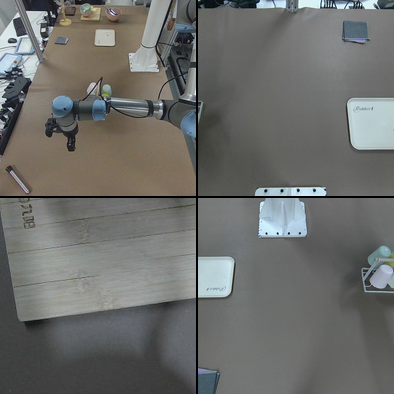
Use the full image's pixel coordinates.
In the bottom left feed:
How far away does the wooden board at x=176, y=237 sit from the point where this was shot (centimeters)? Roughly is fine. Depth: 32 centimetres.
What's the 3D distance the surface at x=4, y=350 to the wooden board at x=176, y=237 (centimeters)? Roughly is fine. About 20 centimetres, straight-line.
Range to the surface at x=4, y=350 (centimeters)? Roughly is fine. The surface at x=4, y=350 sits about 36 centimetres away.
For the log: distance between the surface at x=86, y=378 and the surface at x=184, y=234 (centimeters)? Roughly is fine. About 17 centimetres apart.
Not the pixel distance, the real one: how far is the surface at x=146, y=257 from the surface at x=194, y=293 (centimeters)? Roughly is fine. The distance is about 6 centimetres.
